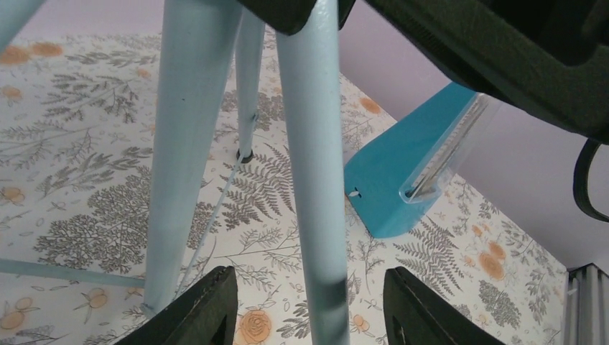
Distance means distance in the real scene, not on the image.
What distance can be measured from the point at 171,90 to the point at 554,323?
53.9cm

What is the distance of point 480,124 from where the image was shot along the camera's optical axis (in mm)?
319

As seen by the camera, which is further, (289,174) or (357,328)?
(289,174)

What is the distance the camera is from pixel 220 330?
80 millimetres

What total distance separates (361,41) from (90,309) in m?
0.636

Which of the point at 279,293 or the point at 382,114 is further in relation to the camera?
the point at 382,114

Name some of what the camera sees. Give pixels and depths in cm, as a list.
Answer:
- blue wedge-shaped metronome (384,180): 36.5 cm

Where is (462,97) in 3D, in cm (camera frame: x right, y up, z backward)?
(14.9, 7.0, -29.4)

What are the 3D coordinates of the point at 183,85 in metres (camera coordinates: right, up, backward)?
(-0.035, 0.025, -0.089)

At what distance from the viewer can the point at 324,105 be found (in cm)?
6.7

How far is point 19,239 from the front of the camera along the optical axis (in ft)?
0.776

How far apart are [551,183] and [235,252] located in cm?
55.1

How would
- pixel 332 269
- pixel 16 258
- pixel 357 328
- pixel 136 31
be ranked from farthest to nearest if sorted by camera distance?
pixel 136 31
pixel 357 328
pixel 16 258
pixel 332 269

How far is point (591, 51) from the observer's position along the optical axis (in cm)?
7.4

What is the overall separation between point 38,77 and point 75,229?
0.204 meters

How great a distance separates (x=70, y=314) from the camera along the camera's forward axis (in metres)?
0.220

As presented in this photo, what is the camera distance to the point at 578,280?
1.722 feet

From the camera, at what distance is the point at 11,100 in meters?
0.310
